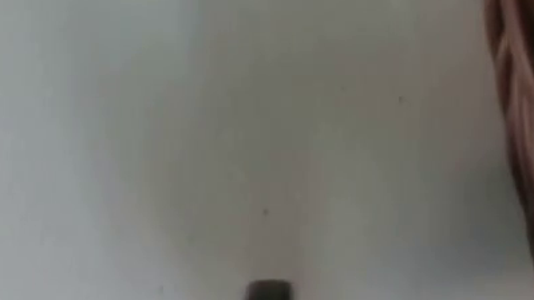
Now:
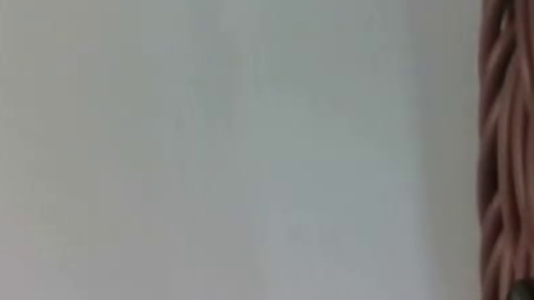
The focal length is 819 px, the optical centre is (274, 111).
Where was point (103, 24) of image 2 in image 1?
[339, 123]
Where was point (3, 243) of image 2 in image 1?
out of view
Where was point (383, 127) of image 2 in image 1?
out of view
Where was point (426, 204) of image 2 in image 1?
out of view
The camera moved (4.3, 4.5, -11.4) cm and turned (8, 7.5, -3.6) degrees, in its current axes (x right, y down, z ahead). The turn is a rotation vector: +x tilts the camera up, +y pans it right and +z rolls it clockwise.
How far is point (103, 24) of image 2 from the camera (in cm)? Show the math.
Same point in image 1: (339, 123)
Lens distortion: small
Without the rotation = (339, 123) rotated by (-8, -7.5, 3.6) degrees = (227, 239)
Disparity in y = 239 - 24 = 215 px
Pixels from centre = 239 - 111 = 128 px
Depth = (focal length * move down - pixels from centre * move ahead) / disparity = (819 * 4.5 - 128 * (-11.4)) / 215 = (3685.5 - (-1459.2)) / 215 = 5144.7 / 215 = 23.9 cm
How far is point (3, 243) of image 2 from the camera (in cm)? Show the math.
Same point in image 1: out of view, so can't triangulate
Estimated depth: about 23.2 cm
